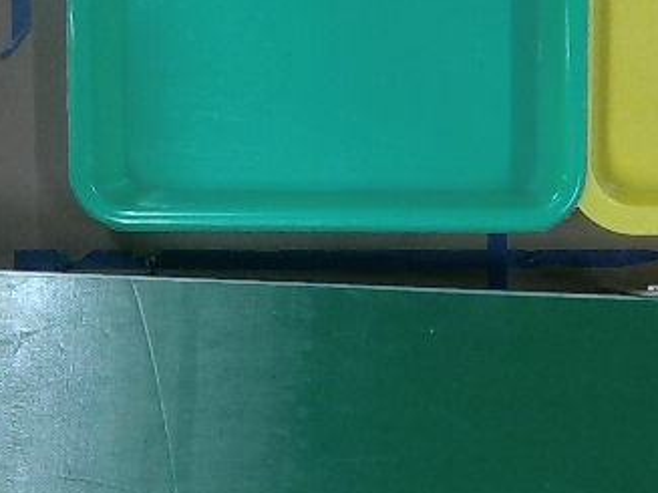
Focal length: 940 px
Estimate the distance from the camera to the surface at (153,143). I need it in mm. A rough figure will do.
Approximately 486 mm.

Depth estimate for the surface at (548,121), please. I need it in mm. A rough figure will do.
464 mm from the camera.

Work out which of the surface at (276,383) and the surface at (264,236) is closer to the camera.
The surface at (276,383) is closest.

